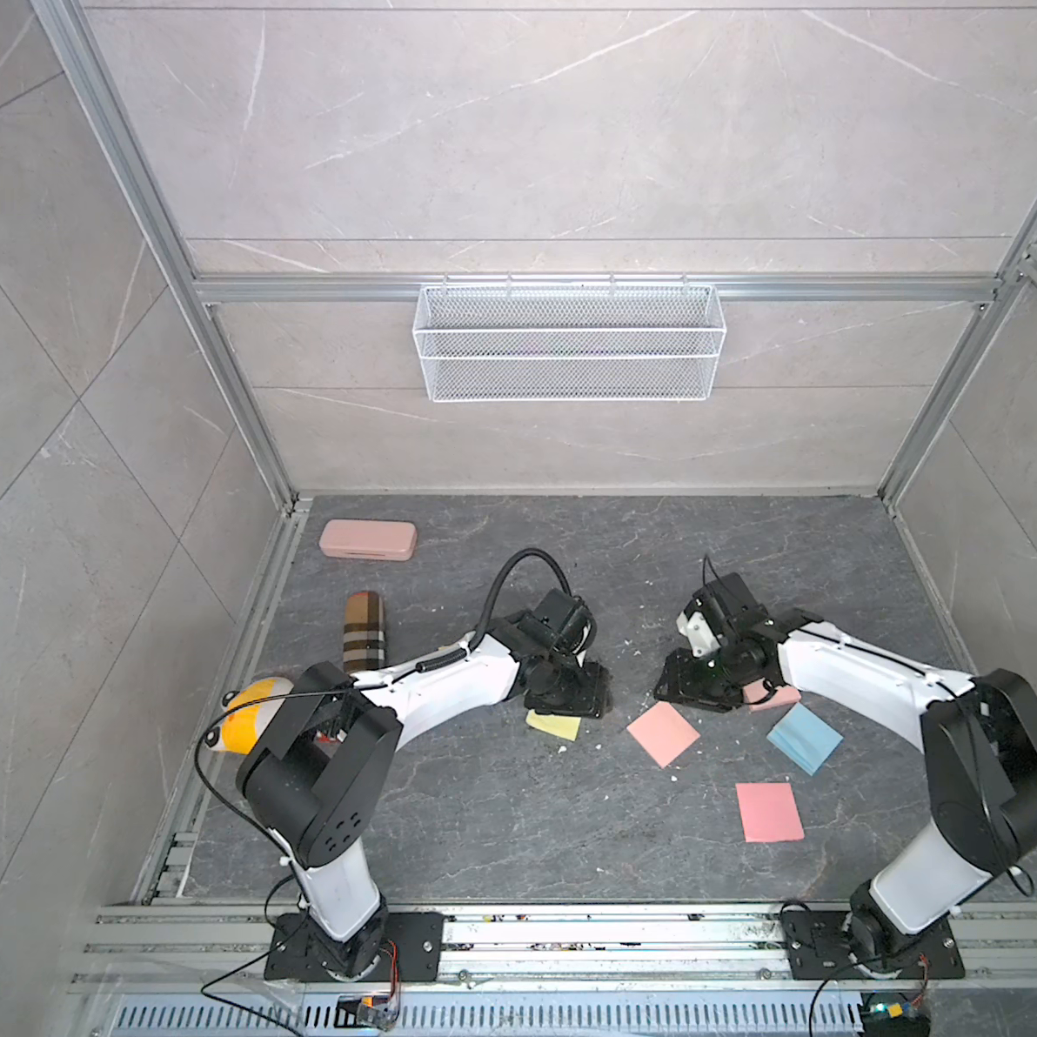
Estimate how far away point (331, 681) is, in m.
0.501
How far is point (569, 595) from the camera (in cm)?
73.2
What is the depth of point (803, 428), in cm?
115.5
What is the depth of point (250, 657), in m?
1.028
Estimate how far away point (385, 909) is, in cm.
67.1
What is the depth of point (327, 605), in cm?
107.1
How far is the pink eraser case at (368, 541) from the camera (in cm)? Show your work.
Edges: (319, 541), (417, 541)
Real size ≈ 17.5 cm
Size in pixels = 417 − 319 = 98 px
Focal length ≈ 630 px
Distance = focal length × real size / size in pixels = 630 × 17.5 / 98 = 112.5 cm
